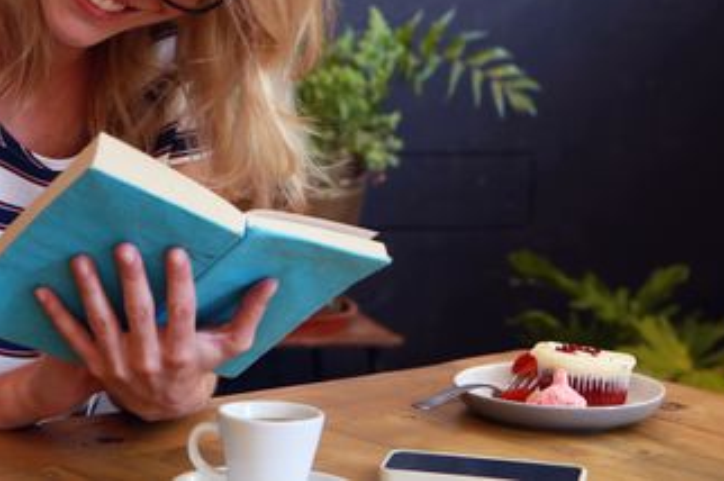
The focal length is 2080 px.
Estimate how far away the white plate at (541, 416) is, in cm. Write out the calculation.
Opposite edges: (451, 382), (666, 399)
Physical size ≈ 18.0 cm
Size in pixels = √((666 - 451)² + (399 - 382)²) = 216 px
Depth = focal length · physical size / size in pixels = 2080 · 18.0 / 216 = 173.3 cm
